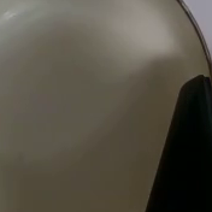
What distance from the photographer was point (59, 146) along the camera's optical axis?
20.4cm

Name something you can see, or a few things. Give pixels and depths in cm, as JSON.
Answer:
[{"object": "shallow cream plate", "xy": [30, 123], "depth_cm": 20.9}]

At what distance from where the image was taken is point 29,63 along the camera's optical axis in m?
0.21

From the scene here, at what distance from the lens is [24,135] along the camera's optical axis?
0.688 feet

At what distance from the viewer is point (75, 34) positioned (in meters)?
0.20

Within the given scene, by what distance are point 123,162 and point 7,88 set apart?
0.07 meters

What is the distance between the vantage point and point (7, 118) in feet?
0.70

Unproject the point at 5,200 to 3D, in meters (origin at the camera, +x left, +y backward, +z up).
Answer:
(0.048, -0.206, -0.046)

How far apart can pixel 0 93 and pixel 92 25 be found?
0.191 ft

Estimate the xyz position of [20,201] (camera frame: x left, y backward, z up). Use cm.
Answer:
(4.0, -20.4, -4.7)

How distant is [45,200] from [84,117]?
44 mm

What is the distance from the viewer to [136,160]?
18.6 centimetres

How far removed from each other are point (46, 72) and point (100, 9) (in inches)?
1.68

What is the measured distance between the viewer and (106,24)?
0.640ft

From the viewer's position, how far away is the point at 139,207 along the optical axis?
0.18m
